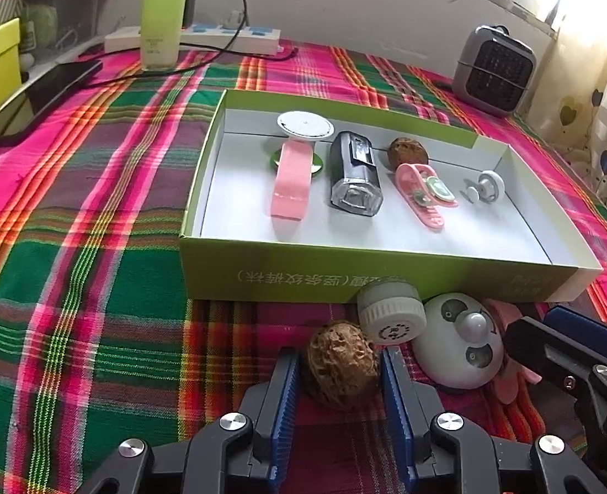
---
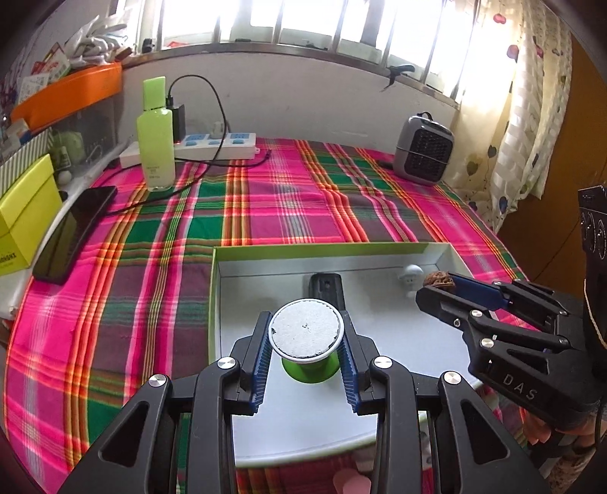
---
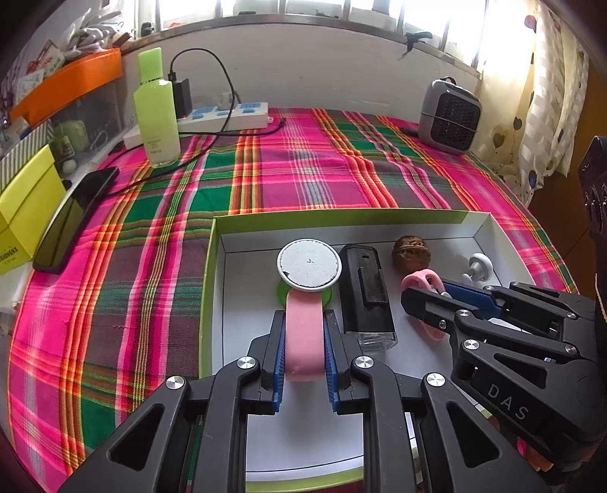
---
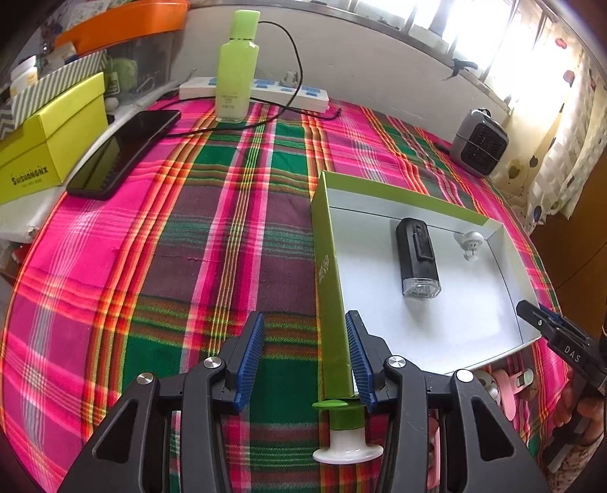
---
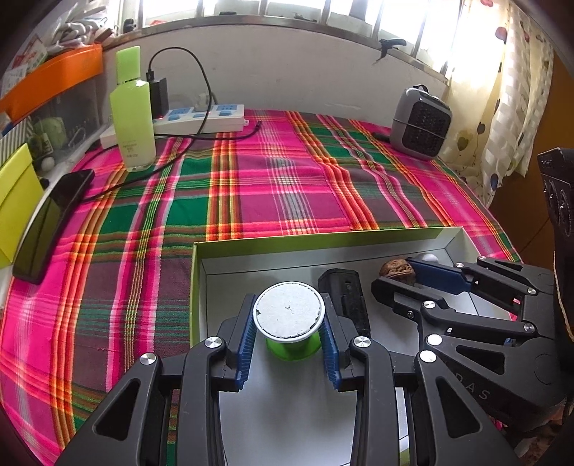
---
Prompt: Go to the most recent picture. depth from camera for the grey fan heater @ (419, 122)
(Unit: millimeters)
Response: 297 mm

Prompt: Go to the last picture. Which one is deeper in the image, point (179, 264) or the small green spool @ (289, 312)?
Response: point (179, 264)

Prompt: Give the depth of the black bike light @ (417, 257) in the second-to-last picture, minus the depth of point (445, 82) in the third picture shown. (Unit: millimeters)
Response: -97 mm

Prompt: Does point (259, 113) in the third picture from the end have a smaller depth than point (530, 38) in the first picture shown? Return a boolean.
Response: true

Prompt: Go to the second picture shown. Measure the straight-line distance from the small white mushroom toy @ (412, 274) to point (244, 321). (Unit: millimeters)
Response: 153 mm

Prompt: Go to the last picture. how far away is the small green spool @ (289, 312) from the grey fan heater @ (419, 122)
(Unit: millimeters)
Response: 394 mm

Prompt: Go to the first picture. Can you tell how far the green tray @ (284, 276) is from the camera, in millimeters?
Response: 130 mm

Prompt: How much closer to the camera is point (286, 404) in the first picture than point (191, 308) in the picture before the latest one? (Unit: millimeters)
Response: 36 mm

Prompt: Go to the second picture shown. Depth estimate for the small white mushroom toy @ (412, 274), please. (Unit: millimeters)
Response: 201 mm

